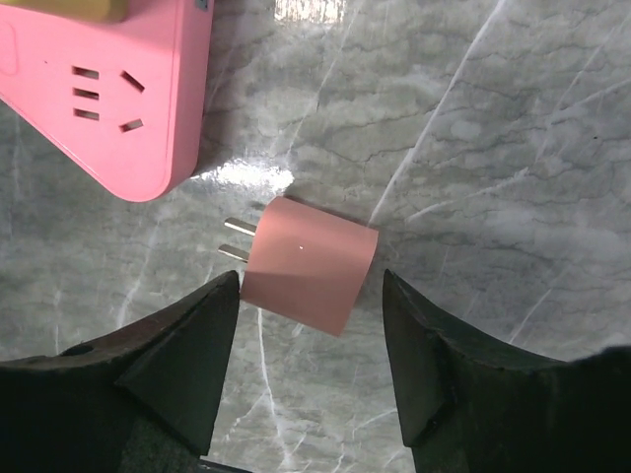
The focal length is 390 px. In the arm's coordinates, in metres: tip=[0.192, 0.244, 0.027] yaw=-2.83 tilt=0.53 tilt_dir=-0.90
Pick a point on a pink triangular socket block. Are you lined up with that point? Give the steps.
Pink triangular socket block: pixel (112, 93)
Going straight down, the gripper lands at: (308, 282)
Error right in the image ≈ -0.058 m
Error up in the image ≈ 0.069 m
Image right, in the arm's axes = (cos(yaw), sin(yaw)) = (cos(-2.83), sin(-2.83)) = (-0.952, -0.307)
Image up, in the arm's axes = (-sin(yaw), cos(yaw)) = (0.307, -0.952)
Move = error right × image right + error up × image up = -0.058 × (-0.952, -0.307) + 0.069 × (0.307, -0.952) = (0.076, -0.048) m
Goal = tip + move = (0.192, 0.244) + (0.076, -0.048) = (0.268, 0.196) m
Length of the move = √(0.076² + (-0.048)²) = 0.090 m
Lined up (within 0.02 m)? 0.090 ≥ 0.02, so no
